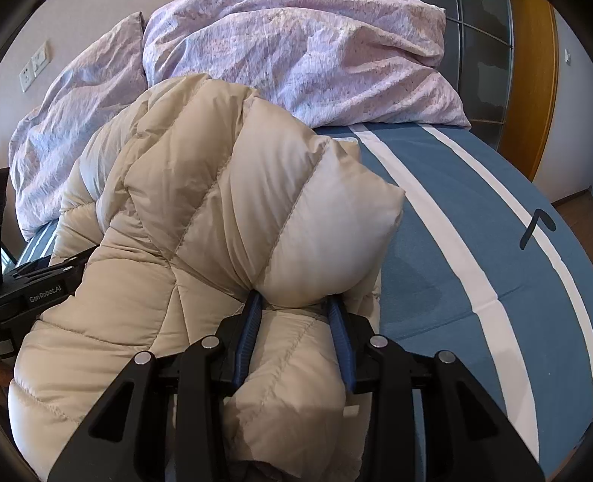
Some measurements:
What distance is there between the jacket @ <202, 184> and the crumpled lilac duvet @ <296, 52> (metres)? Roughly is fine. Approximately 0.28 m.
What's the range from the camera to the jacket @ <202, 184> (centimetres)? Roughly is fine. Looks like 9 cm.
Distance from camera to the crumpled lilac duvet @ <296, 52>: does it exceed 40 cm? No
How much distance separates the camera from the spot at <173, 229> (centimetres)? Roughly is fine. I'd say 10 cm.
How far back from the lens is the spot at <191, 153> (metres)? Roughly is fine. I'd estimate 0.09 m.
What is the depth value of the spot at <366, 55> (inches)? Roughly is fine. Roughly 10 in.
